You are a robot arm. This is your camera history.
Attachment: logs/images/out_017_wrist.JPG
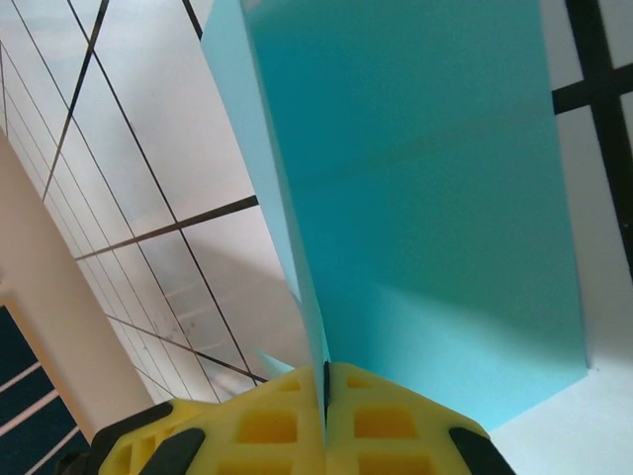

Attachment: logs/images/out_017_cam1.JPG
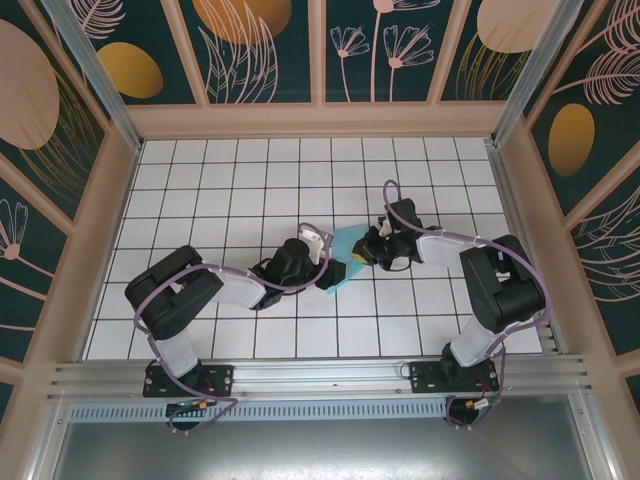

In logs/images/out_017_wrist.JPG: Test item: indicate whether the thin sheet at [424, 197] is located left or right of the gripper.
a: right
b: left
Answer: a: right
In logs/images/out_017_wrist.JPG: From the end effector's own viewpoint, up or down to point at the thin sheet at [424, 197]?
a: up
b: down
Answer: a: up
